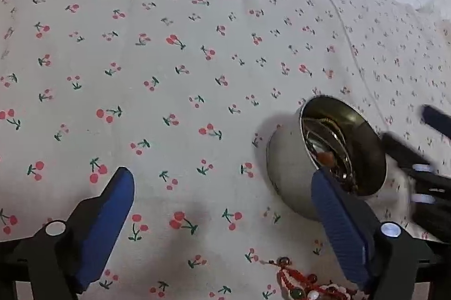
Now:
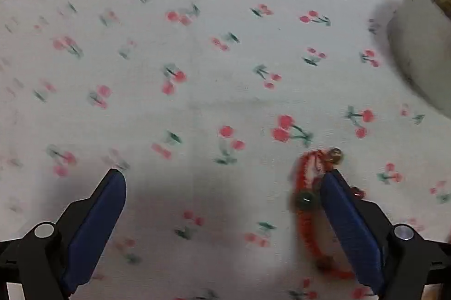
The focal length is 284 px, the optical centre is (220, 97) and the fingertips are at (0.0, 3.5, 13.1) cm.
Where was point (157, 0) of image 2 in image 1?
[88, 90]
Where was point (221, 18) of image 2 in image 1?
[138, 123]
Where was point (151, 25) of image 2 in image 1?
[81, 115]
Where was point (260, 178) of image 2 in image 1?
[158, 252]
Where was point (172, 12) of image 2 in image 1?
[100, 109]
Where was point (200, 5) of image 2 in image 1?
[123, 107]
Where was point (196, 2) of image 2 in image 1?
[120, 102]
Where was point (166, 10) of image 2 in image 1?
[95, 104]
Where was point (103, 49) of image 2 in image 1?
[39, 126]
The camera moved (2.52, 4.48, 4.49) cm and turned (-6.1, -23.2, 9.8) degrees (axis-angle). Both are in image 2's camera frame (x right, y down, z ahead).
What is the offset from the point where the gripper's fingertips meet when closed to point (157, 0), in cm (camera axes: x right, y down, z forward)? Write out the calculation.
Same point in image 1: (88, 90)
Lens distortion: too large to triangulate
Depth by eye ≈ 17.0 cm
Right of the camera ≈ -4.0 cm
Down from the camera ≈ -6.2 cm
Offset = (right, down, depth) - fingertips = (-4.0, -6.2, 17.0) - (0.0, 3.5, 13.1) = (-4.0, -9.7, 3.9) cm
Would closing now pinch that exact spot? no
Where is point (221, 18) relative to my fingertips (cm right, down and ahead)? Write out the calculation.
Same point in image 1: (138, 123)
Lens distortion: small
With the camera's turn undone = (138, 123) rotated by (6.1, 23.2, -9.8) degrees = (258, 95)
Parallax in y = 95 - 18 = 77 px
Pixels from centre = 95 - 97 = -2 px
Depth = (focal length × move down - pixels from centre × move ahead) / parallax = (284 × 4.48 - (-2) × 4.49) / 77 = (1272.32 - (-8.98)) / 77 = 1281.3 / 77 = 16.6 cm
Right of the camera = (x - centre x) × depth / focal length = (221 - 220) × 16.6 / 284 = 0.1 cm
Down from the camera = (y - centre y) × depth / focal length = (18 - 97) × 16.6 / 284 = -4.6 cm
Offset = (right, down, depth) - fingertips = (0.1, -4.6, 16.6) - (0.0, 3.5, 13.1) = (0.1, -8.1, 3.5) cm
Would closing now pinch that exact spot? no
